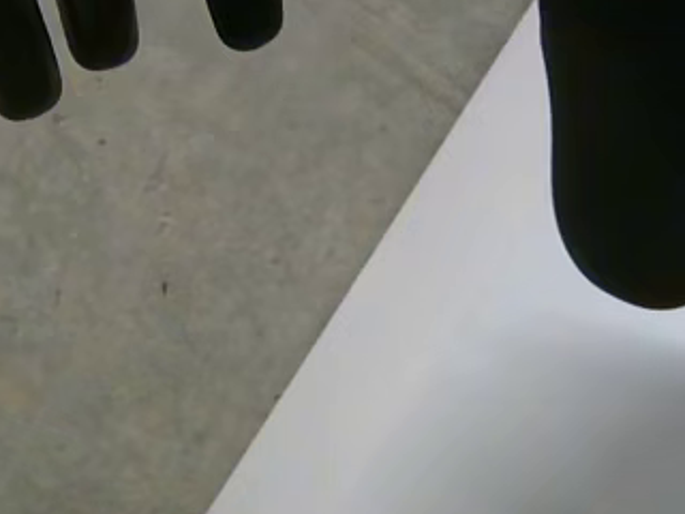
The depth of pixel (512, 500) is 27 cm.
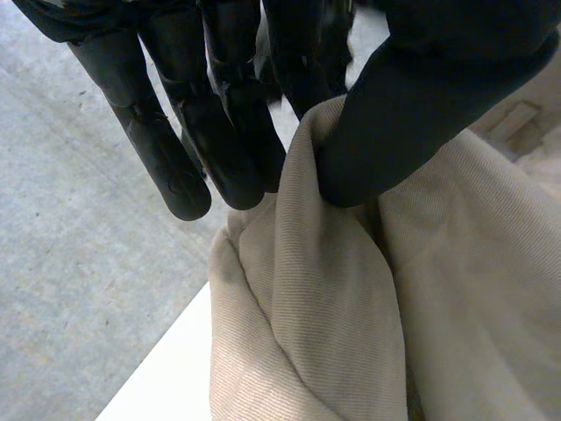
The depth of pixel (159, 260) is 69 cm.
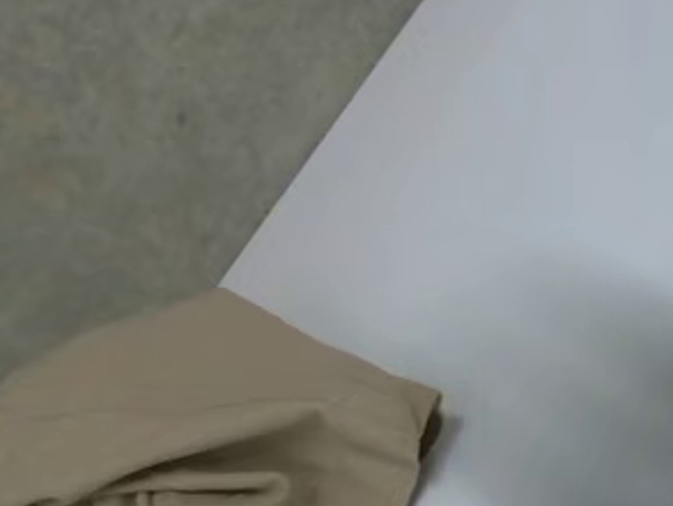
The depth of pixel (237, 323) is 46 cm.
